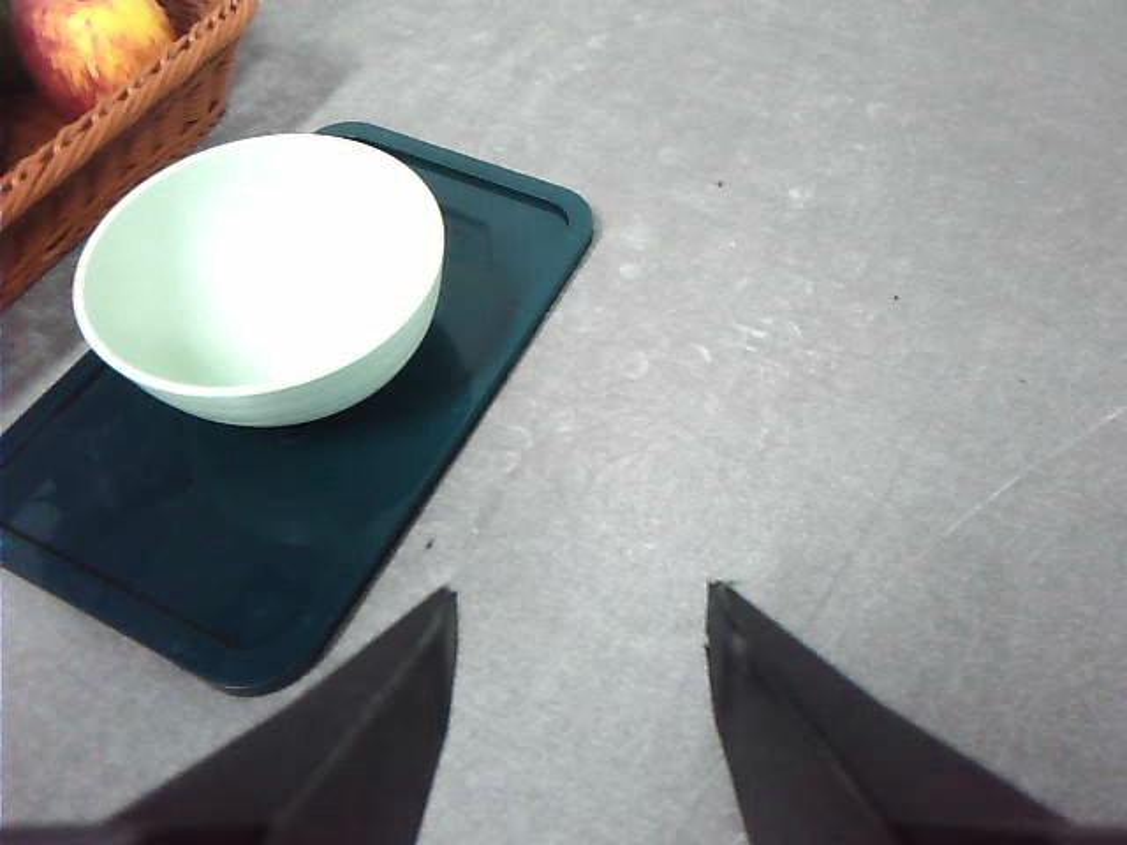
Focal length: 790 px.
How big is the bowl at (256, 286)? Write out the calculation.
Physical span: about 12.9 cm
Edges: (76, 279), (439, 279)
Apparent span = 439 - 76 = 363 px
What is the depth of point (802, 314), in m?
0.365
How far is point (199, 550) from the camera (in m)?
0.296
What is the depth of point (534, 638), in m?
0.283
